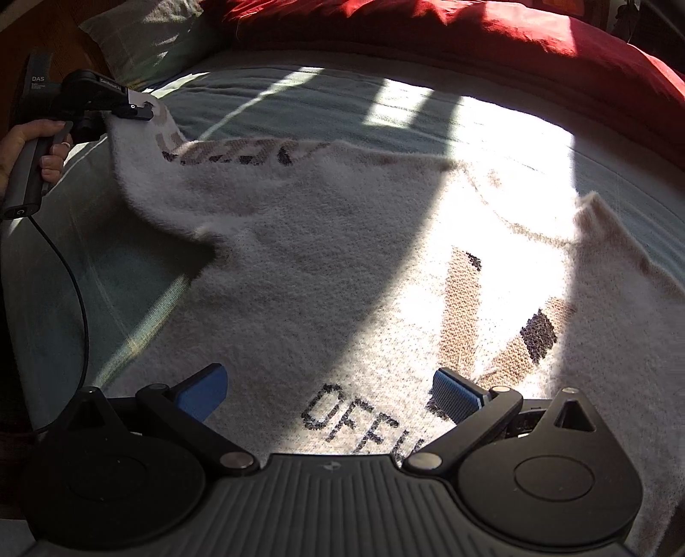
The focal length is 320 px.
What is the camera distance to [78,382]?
0.747 ft

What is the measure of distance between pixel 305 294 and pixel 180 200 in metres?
0.205

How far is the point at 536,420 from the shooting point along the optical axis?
0.076 m

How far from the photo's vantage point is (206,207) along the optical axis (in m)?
0.308

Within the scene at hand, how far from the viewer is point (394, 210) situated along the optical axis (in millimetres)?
265

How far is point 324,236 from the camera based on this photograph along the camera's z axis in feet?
0.852

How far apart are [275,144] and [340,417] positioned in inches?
12.44

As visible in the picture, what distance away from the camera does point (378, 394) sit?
0.615ft

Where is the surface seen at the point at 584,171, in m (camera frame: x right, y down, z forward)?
(0.314, -0.154, 0.280)

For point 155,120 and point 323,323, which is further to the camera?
point 155,120

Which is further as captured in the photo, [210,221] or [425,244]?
[210,221]

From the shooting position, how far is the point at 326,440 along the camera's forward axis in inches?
7.02

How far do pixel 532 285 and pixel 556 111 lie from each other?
0.394 m

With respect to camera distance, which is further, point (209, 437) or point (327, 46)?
point (327, 46)

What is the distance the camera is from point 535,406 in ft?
0.259

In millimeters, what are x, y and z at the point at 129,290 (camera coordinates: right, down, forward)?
(-205, -4, 277)

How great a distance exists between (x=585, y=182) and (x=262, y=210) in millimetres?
368
